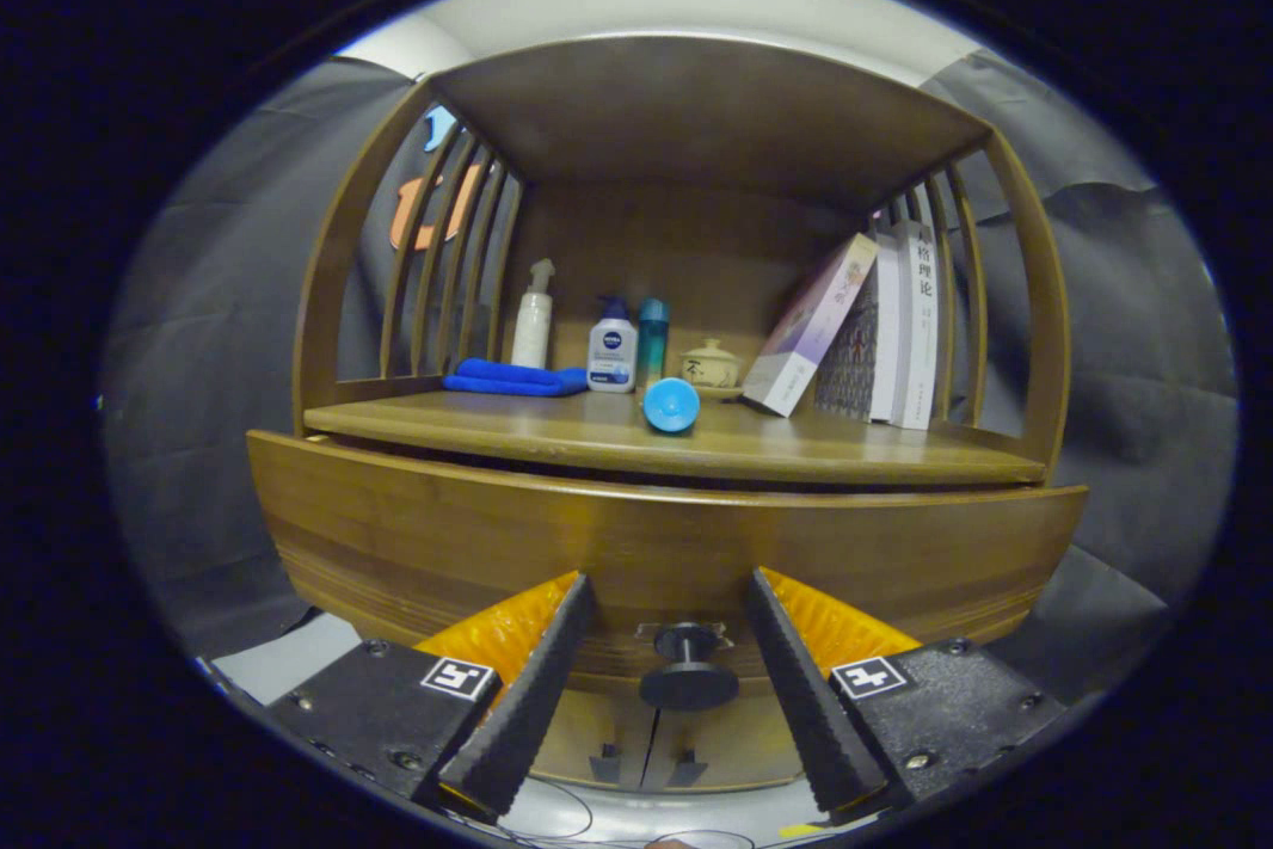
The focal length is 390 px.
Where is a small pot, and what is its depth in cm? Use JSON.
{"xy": [713, 367], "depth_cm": 43.3}
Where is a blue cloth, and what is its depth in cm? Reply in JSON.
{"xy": [479, 375], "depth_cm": 37.0}
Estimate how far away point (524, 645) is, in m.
0.087
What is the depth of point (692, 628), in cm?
14.2
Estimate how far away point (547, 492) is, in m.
0.139
